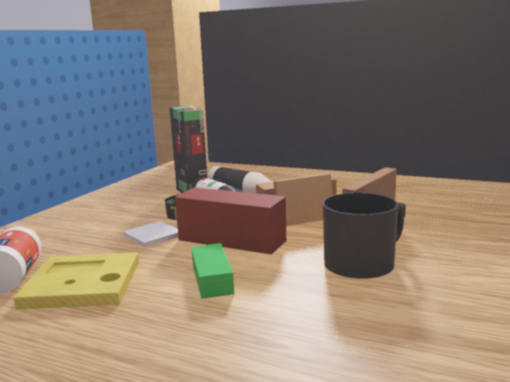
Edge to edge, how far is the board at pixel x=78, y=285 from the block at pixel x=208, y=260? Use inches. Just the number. 3.2
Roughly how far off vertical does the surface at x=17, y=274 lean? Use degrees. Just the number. 0
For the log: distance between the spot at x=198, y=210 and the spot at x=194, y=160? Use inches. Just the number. 10.2
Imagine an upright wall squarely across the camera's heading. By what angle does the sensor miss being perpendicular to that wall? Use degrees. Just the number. 74
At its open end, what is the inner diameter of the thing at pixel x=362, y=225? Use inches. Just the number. 3.8
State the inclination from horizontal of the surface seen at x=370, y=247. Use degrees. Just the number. 89
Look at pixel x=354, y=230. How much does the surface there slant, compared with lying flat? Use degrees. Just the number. 89
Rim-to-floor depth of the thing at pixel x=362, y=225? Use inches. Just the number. 3.3
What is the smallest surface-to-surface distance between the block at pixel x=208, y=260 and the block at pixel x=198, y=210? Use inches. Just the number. 2.1
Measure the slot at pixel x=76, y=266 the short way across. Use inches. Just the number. 1.4
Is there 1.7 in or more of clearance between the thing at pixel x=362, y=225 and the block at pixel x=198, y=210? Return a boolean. True
